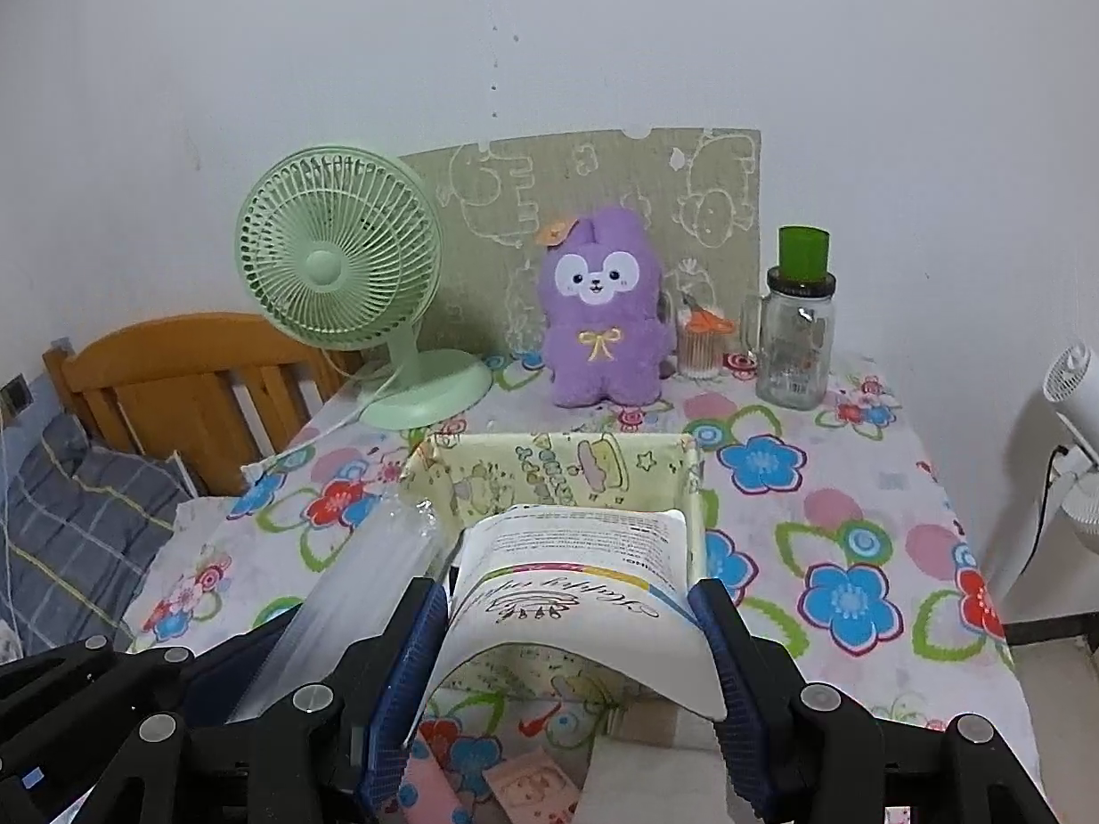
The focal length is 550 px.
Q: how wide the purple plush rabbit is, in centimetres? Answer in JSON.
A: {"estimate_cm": 12.1}
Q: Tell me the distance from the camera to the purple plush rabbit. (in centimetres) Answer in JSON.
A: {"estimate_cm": 56.0}
